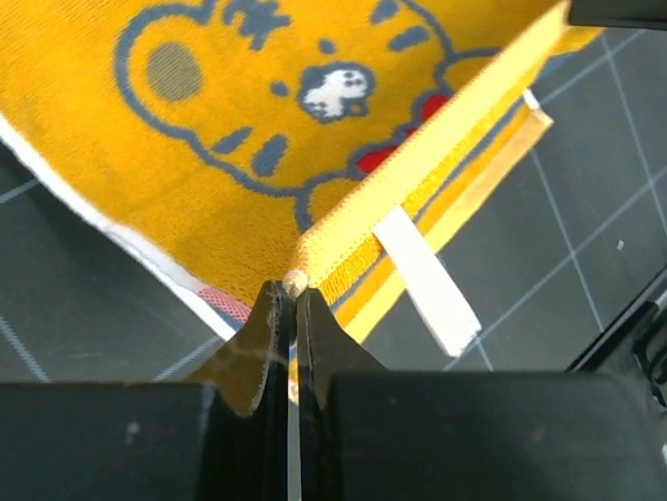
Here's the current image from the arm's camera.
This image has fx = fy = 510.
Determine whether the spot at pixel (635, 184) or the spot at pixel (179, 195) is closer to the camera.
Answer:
spot at pixel (179, 195)
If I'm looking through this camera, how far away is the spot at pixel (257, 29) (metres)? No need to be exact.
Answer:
0.24
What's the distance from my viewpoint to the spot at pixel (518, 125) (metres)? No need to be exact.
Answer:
0.34
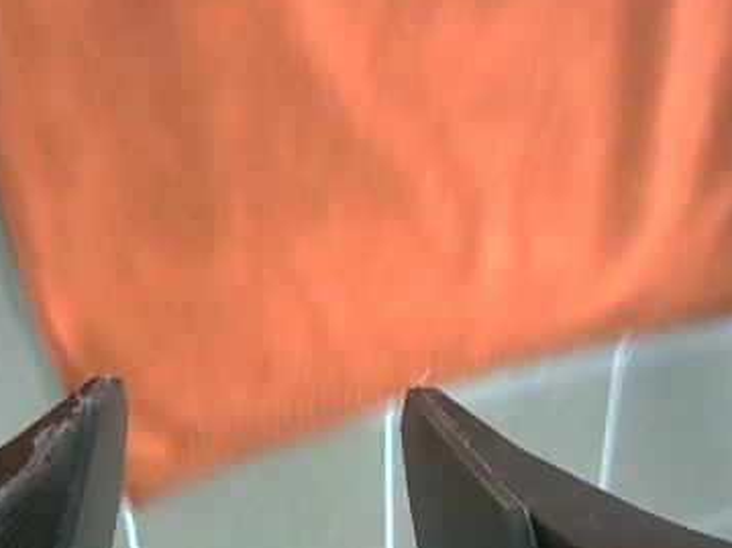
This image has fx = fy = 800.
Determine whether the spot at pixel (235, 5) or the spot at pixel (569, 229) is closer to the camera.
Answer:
spot at pixel (235, 5)
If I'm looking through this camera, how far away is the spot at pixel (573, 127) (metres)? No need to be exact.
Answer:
0.30
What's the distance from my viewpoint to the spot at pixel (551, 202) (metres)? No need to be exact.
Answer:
0.31
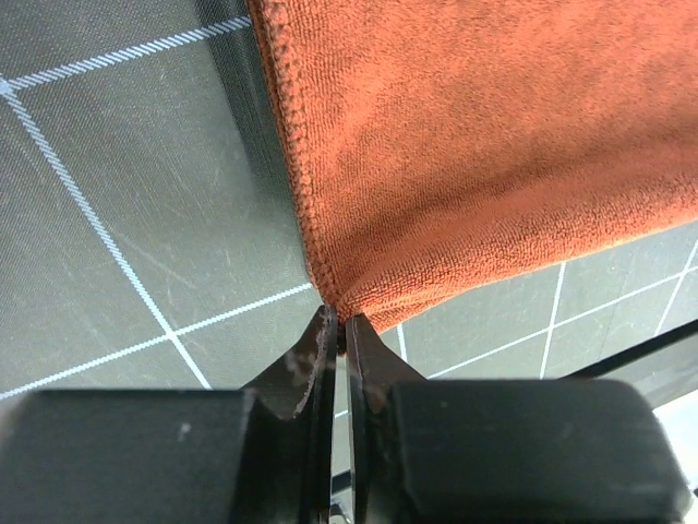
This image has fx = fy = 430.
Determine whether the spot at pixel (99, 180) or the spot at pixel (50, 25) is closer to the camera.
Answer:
spot at pixel (50, 25)
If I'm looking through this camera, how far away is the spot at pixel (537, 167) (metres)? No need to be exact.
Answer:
0.19
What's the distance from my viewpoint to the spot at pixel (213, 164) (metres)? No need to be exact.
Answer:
0.15
